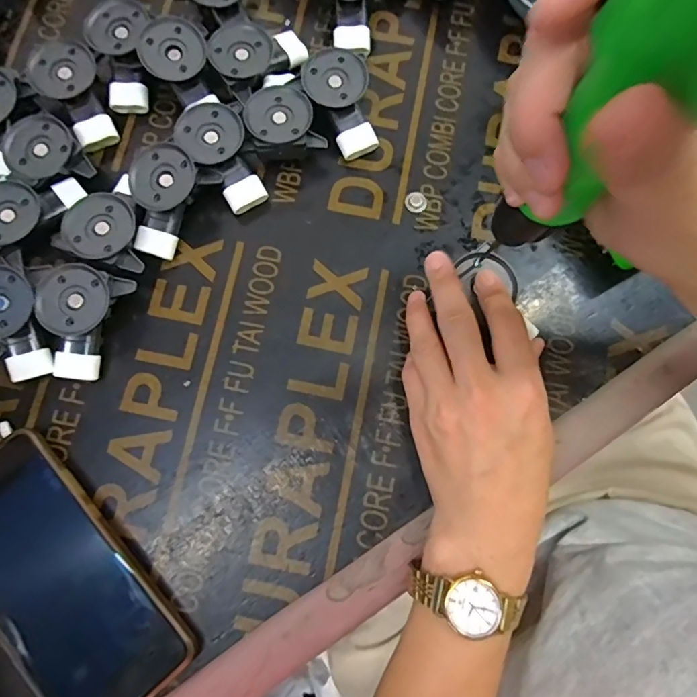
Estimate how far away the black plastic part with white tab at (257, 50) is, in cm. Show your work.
Endpoints: (207, 51), (307, 51)
Physical size ≈ 7.0 cm
Size in the image = 307 - 207 = 100 px
Focal length ≈ 480 px
Depth = focal length · physical size / size in the image = 480 · 7.0 / 100 = 33.6 cm
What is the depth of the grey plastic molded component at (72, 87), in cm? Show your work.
Endpoints: (52, 40), (88, 152)
Physical size ≈ 7.9 cm
Size in the image = √((88 - 52)² + (152 - 40)²) = 118 px
Depth = focal length · physical size / size in the image = 480 · 7.9 / 118 = 32.1 cm
